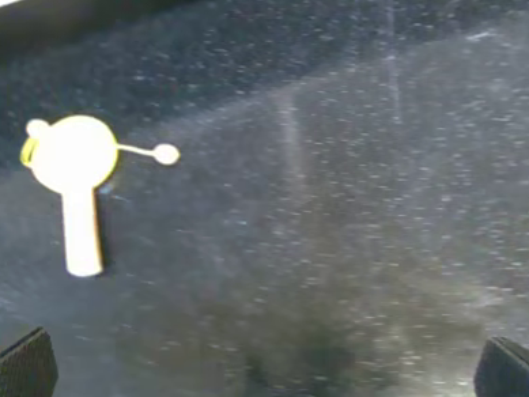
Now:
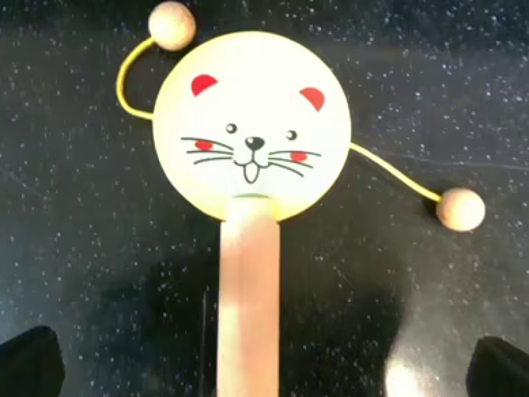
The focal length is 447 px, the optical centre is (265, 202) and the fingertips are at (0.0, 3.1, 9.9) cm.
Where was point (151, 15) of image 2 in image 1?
[28, 126]
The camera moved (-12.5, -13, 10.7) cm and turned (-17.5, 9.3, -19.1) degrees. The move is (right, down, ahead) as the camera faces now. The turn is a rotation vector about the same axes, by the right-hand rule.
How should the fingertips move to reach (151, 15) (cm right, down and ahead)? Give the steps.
Same point in image 1: (28, 126)
Lens distortion: small
Without the rotation = (28, 126) rotated by (17.5, -9.3, 19.1) degrees = (-43, -156)
Disparity in x = -43 − 151 = -194 px
Pixels from centre = -43 − 265 = -308 px
Depth = (focal length × move right − pixels from centre × move ahead) / disparity = (447 × (-12.5) − (-308) × 10.7) / (-194) = (-5587.5 − (-3295.6)) / (-194) = -2291.9 / (-194) = 11.8 cm
Right of the camera = (x − centre x) × depth / focal length = (151 − 265) × 11.8 / 447 = -3.0 cm
Down from the camera = (y − centre y) × depth / focal length = (15 − 202) × 11.8 / 447 = -4.9 cm
From the fingertips = (right, down, depth) − fingertips = (-3.0, -4.9, 11.8) − (0.0, 3.1, 9.9) = (-3.0, -8.0, 1.9) cm
Is that point where the fingertips would close? no
